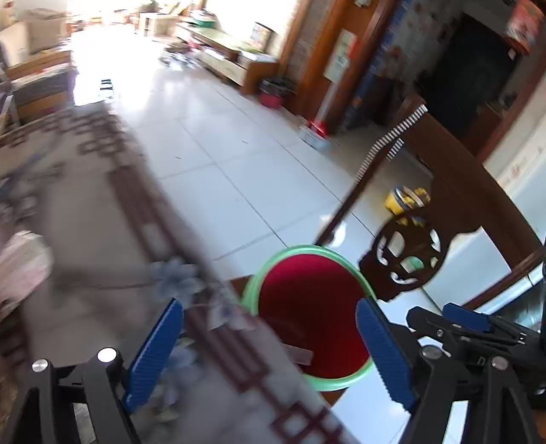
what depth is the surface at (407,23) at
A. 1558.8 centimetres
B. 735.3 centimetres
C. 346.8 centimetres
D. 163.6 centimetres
D
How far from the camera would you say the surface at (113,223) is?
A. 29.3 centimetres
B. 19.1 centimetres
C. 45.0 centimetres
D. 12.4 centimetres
A
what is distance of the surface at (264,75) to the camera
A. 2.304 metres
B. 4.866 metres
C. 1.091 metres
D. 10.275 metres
A
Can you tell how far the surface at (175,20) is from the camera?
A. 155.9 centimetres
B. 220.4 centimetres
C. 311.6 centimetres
C
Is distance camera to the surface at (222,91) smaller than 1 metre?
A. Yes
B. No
B
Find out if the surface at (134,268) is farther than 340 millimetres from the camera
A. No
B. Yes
A
